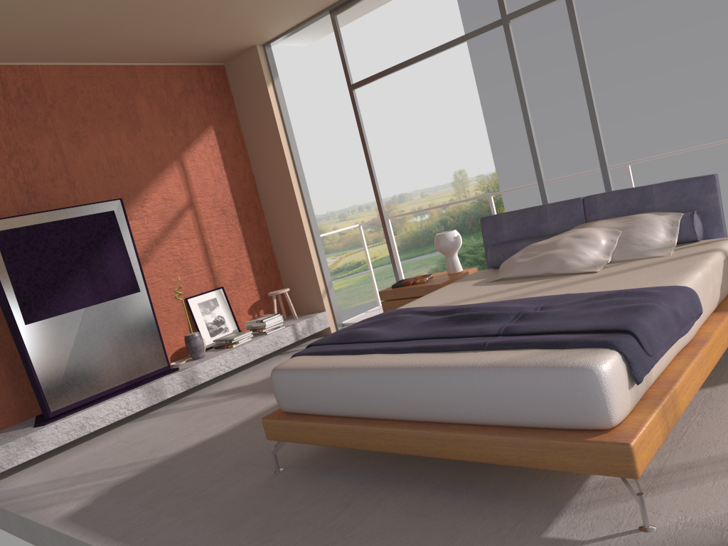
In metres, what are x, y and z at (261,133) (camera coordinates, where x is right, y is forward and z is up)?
(-1.10, 6.81, 1.51)

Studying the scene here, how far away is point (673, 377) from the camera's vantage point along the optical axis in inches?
99.3

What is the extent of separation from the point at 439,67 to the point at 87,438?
21.6 m

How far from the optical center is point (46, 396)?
4763 millimetres

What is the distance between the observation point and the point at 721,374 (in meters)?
3.21

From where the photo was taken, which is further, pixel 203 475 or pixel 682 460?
pixel 203 475

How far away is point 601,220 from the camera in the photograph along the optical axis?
414 cm

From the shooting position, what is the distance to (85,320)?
507cm

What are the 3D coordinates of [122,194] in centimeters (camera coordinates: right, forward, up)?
(-226, 590, 74)

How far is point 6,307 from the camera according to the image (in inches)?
185

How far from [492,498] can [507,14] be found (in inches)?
148

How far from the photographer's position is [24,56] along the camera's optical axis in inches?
206

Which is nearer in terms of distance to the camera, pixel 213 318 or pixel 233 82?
pixel 213 318

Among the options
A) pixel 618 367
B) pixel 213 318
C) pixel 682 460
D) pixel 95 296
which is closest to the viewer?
pixel 618 367

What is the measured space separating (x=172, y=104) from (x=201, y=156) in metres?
0.59

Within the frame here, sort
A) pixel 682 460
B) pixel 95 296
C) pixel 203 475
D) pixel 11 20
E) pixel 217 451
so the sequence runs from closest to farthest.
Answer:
pixel 682 460 < pixel 203 475 < pixel 217 451 < pixel 11 20 < pixel 95 296

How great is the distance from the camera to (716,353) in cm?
288

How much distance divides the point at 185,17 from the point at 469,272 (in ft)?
10.4

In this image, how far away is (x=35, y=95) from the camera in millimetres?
5427

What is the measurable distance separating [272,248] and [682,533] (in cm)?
562

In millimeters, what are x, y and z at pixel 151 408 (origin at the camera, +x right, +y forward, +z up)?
(-1882, 5591, -1201)

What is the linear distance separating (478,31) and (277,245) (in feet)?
10.5

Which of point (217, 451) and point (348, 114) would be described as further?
point (348, 114)
